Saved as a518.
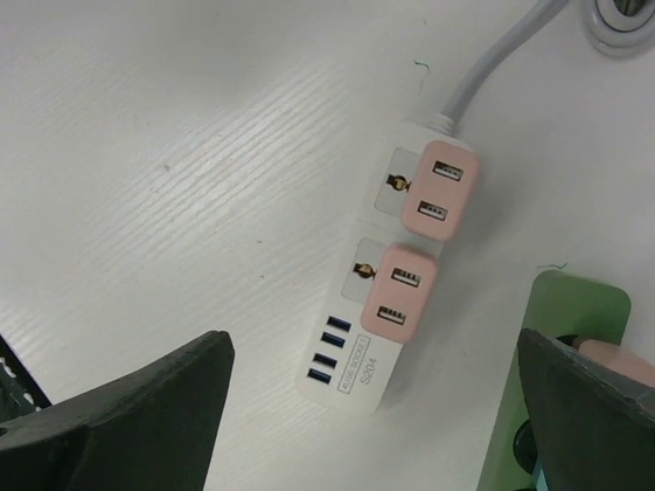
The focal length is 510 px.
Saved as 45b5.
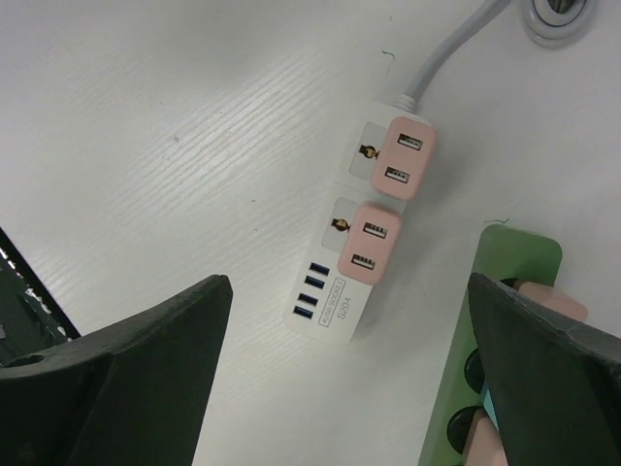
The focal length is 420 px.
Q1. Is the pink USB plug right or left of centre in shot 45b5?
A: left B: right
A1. B

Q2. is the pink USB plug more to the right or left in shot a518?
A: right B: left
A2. A

